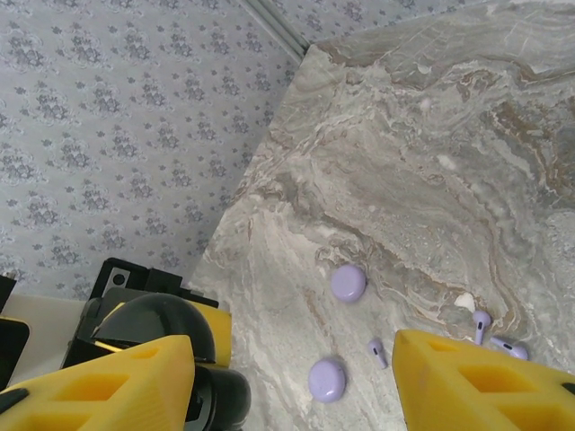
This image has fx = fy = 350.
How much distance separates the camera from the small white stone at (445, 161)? Approximately 44.9 centimeters
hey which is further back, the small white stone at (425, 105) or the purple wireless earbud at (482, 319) The small white stone
